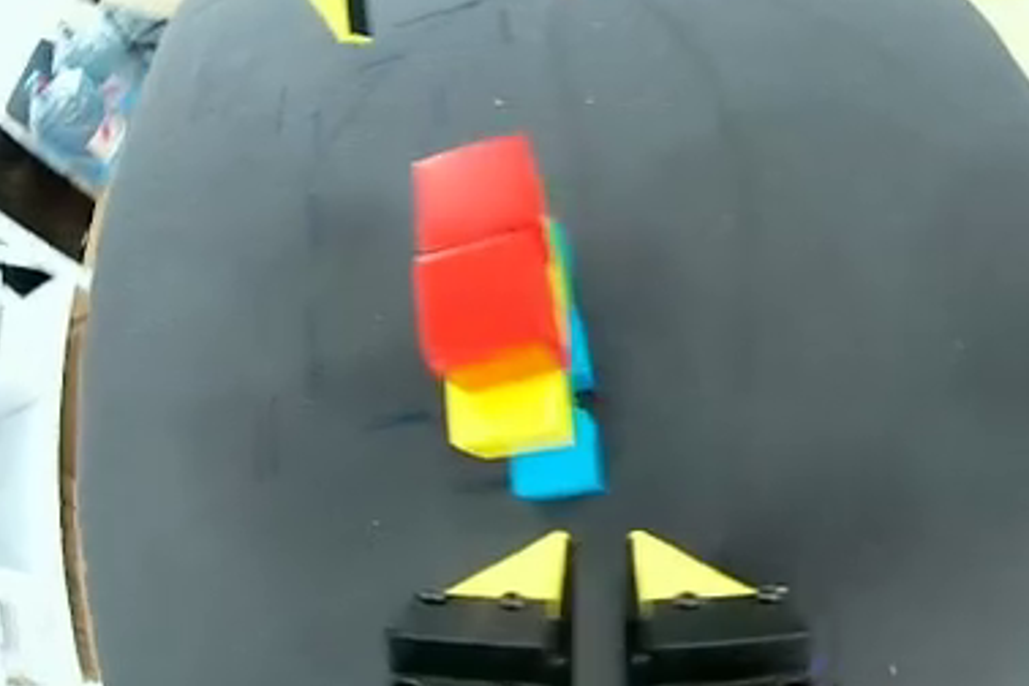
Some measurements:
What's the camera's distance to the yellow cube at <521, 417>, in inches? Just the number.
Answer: 6.0
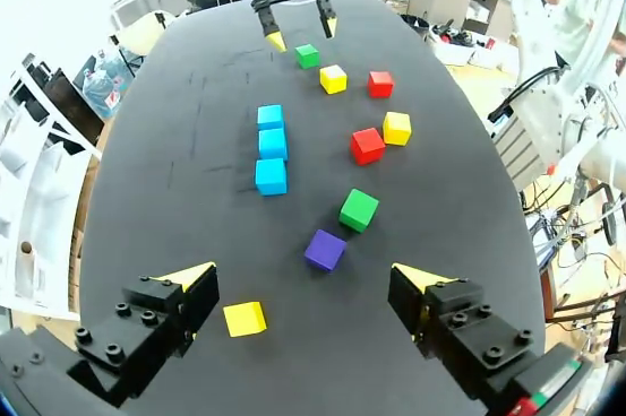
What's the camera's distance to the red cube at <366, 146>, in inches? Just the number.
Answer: 10.4
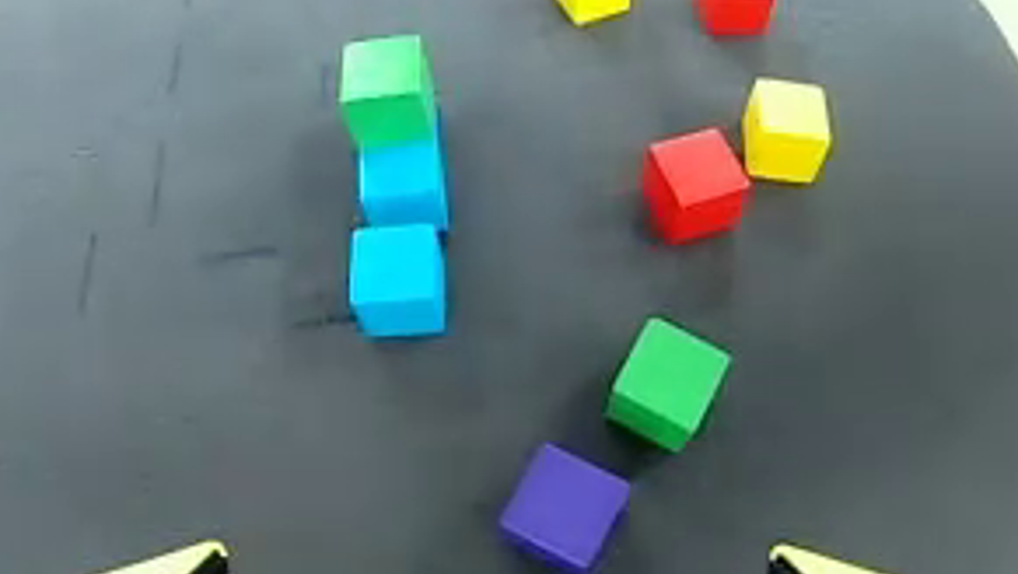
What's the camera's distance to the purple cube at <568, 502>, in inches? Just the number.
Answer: 8.4
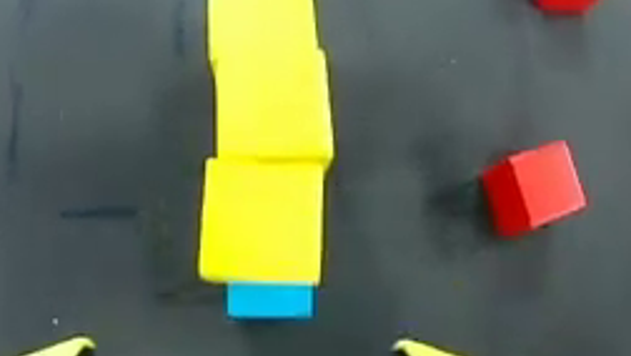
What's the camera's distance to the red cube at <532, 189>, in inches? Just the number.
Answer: 7.5
